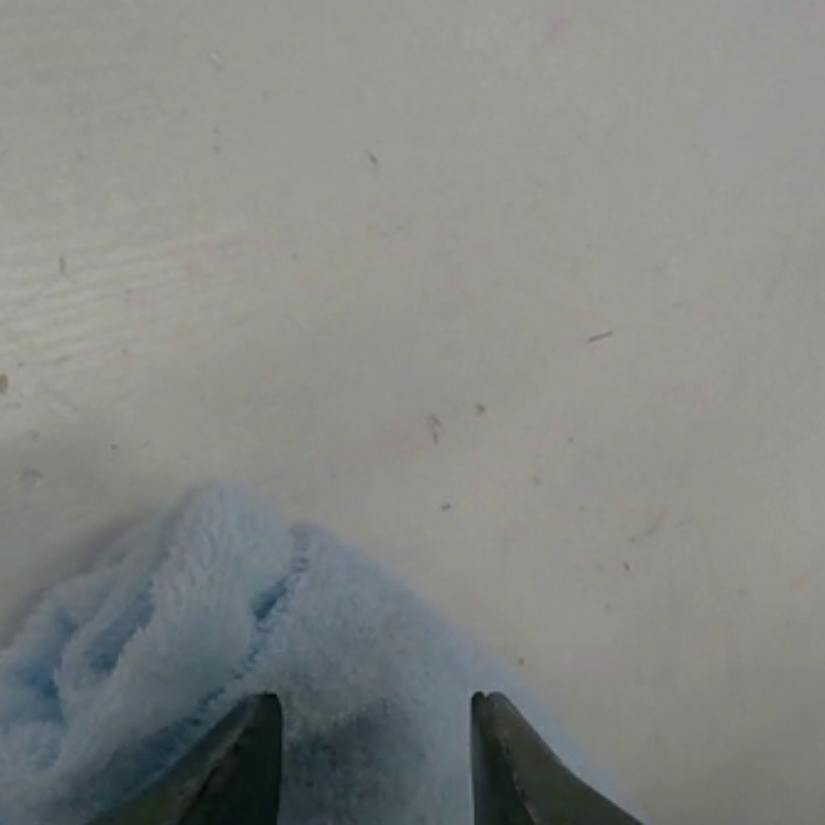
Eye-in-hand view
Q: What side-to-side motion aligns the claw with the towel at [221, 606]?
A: left 0.023 metres
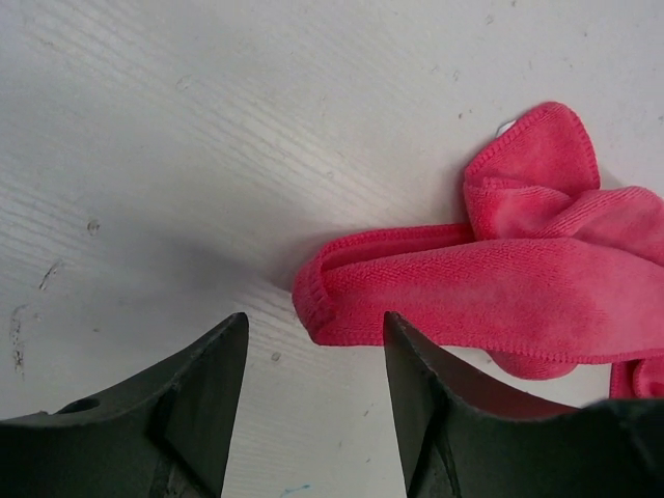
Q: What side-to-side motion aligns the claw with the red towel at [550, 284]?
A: right 0.105 metres
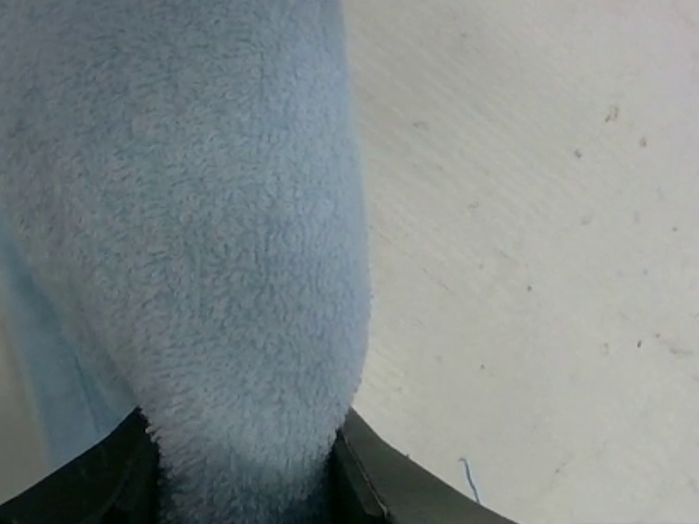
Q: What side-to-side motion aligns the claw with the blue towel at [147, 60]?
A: left 0.018 metres
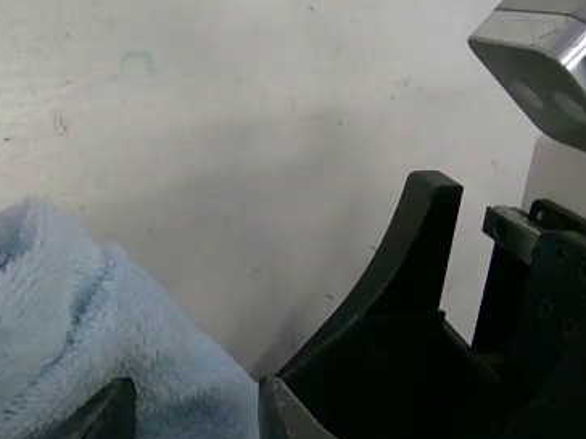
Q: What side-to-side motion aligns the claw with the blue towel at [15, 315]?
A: left 0.034 metres
